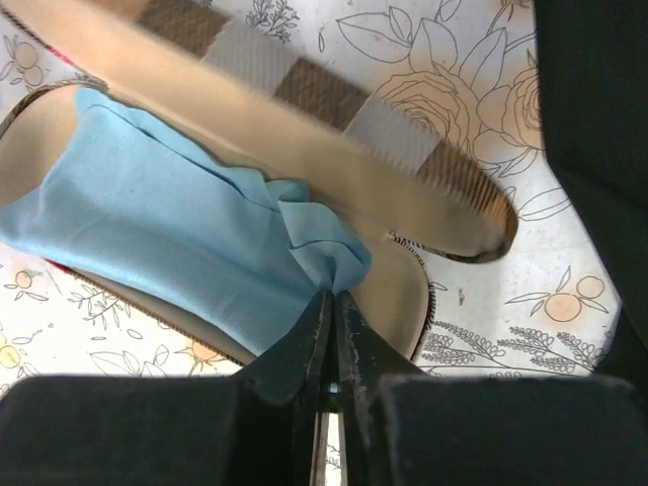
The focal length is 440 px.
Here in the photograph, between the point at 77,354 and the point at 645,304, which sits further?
the point at 77,354

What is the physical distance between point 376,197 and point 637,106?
0.08 m

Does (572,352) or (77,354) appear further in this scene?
(77,354)

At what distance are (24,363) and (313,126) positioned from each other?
18.2 cm

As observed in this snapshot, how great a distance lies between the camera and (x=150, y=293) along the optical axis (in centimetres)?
14.9

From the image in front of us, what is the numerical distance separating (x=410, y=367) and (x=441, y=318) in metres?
0.08

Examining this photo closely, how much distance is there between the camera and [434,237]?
142 mm

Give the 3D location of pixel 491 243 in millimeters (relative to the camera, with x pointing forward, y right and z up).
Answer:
(141, 55, 0)

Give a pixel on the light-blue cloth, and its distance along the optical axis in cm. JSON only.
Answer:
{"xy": [176, 233], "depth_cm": 15.3}

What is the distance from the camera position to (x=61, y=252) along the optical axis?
0.15 m

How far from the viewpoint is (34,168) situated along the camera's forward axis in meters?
0.17

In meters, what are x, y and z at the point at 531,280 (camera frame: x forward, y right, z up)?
(0.148, 0.071, -0.013)

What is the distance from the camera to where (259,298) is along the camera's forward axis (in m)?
0.14

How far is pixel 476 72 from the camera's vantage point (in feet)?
0.45

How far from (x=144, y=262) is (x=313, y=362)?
8.5 centimetres

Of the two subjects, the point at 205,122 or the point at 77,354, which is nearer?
the point at 205,122

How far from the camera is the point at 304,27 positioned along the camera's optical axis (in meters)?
0.15

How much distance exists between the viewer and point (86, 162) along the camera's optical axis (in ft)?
0.52

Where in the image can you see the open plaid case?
(370, 133)
